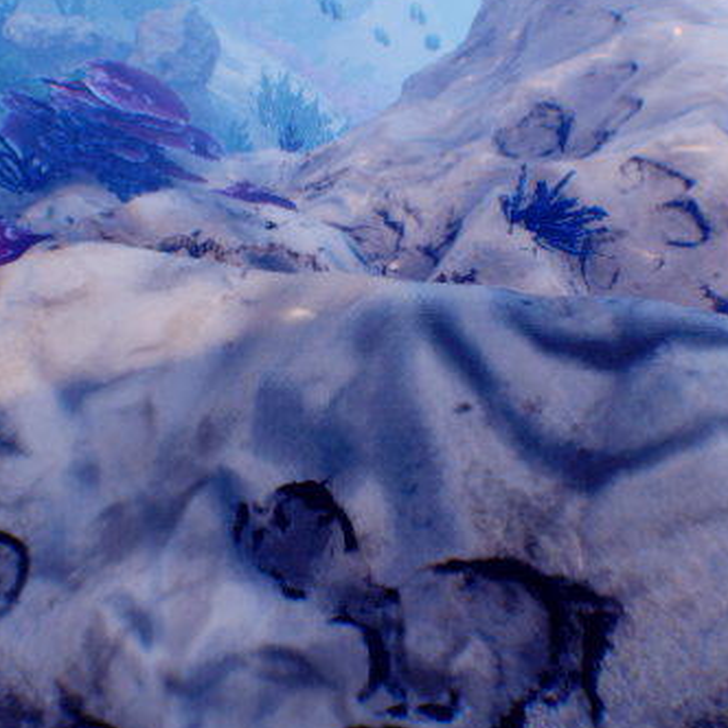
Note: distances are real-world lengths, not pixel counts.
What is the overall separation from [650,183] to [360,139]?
9.83 ft

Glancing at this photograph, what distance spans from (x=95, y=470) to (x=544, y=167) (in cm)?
396

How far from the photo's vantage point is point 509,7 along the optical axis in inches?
310

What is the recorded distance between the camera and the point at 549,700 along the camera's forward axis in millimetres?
2520

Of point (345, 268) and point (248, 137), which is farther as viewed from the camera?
point (248, 137)

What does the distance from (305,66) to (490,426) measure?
63.8ft

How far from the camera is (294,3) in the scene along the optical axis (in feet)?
75.0

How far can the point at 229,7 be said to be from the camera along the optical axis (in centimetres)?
2189

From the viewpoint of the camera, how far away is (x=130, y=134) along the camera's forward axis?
6417 millimetres

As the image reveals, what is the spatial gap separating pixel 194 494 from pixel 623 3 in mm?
6193

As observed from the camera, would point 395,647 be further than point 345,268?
No

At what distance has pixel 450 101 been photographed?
7244 mm

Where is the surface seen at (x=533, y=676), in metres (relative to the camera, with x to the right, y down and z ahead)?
(0.57, 1.07, 2.61)

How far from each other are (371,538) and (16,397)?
5.17ft

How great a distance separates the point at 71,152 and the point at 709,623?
554 centimetres

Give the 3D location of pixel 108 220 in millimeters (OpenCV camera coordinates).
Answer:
(-1593, -899, 4148)

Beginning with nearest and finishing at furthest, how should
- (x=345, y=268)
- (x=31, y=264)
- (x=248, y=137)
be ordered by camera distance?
(x=31, y=264) → (x=345, y=268) → (x=248, y=137)

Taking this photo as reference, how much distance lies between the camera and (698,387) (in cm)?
260

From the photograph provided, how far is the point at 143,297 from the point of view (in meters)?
3.13

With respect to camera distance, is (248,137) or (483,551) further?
(248,137)

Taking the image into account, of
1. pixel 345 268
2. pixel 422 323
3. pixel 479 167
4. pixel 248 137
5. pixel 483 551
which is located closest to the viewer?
pixel 483 551

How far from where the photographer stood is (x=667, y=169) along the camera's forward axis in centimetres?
511

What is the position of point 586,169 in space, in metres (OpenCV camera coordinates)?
(1.61, -1.45, 5.23)
